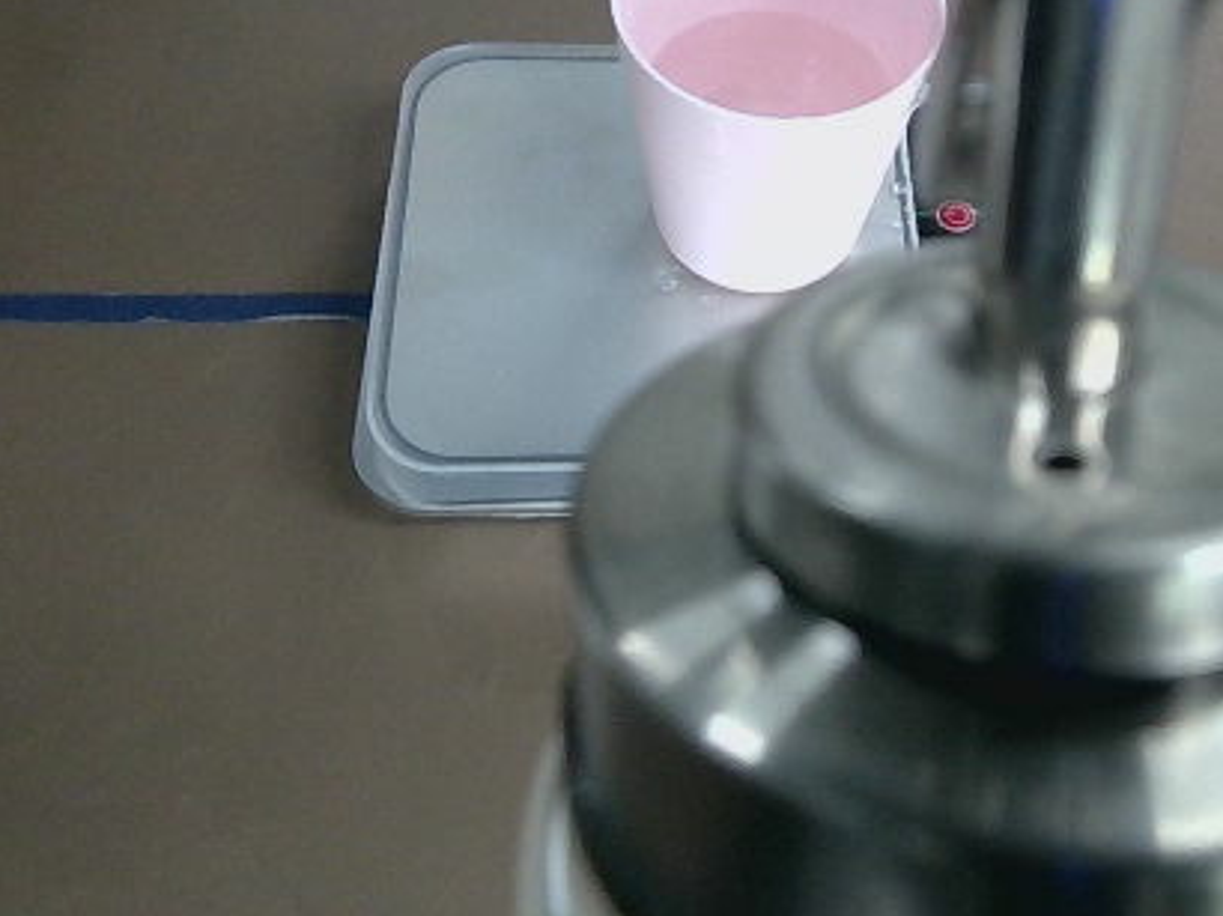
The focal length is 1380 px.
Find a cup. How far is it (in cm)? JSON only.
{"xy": [780, 7], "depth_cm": 35.7}
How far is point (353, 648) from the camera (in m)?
0.356
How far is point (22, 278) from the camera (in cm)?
40.5
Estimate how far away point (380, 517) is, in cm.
37.4
